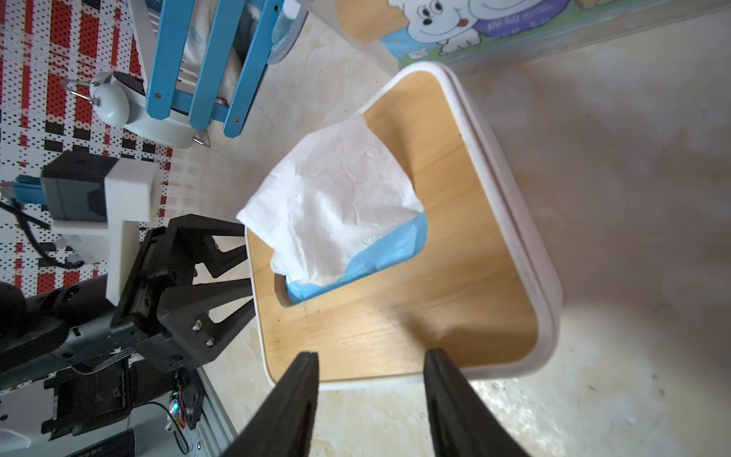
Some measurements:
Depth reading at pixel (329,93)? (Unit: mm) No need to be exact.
The depth is 243 mm.
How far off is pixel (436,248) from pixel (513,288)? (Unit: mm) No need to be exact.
~28 mm
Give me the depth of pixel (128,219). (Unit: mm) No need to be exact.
About 160 mm from the camera.
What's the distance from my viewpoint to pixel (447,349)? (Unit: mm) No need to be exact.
It's 96 mm away.
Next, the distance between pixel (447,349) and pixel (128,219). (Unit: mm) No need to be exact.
Just about 197 mm.
